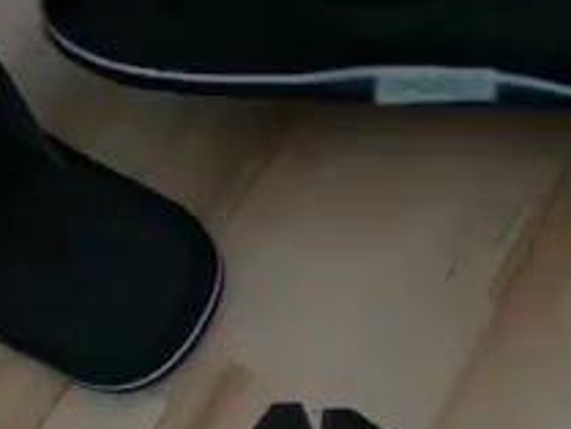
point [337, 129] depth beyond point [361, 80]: 66mm
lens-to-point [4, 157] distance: 391mm
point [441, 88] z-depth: 318mm
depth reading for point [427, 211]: 360mm
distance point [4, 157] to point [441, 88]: 194mm
